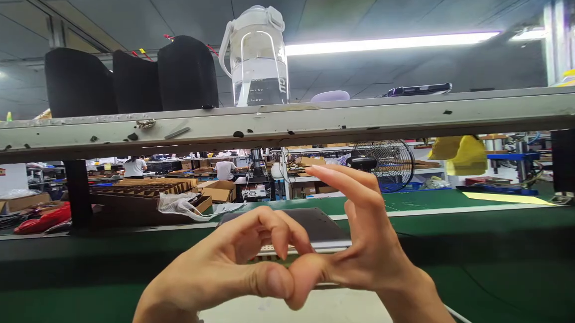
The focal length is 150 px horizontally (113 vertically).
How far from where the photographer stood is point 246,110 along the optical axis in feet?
0.675

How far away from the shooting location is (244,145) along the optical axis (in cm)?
55.8

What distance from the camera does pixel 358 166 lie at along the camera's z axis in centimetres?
142.0

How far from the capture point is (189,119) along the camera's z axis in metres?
0.193

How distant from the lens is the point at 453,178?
10.921ft

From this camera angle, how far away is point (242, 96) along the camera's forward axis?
0.264 m

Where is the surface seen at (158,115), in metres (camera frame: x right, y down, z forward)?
(-0.178, -0.083, 0.183)

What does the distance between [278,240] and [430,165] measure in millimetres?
3740

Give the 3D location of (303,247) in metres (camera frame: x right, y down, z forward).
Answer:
(0.011, 0.083, 0.121)

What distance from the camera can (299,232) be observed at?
0.425ft

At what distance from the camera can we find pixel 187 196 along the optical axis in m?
0.744

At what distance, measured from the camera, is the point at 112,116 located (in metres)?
0.172

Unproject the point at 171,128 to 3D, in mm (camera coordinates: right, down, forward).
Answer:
(-160, -61, 187)
